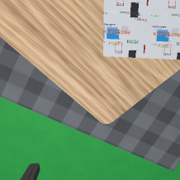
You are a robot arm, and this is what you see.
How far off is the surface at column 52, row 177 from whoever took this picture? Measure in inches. 61.9 inches
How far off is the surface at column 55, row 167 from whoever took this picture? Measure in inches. 60.5 inches
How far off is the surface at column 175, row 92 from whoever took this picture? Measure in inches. 16.2 inches
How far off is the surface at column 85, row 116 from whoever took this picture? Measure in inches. 17.6 inches
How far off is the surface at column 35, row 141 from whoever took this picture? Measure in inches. 58.0 inches
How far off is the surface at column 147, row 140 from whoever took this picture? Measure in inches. 17.9 inches
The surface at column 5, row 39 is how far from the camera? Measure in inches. 15.9 inches
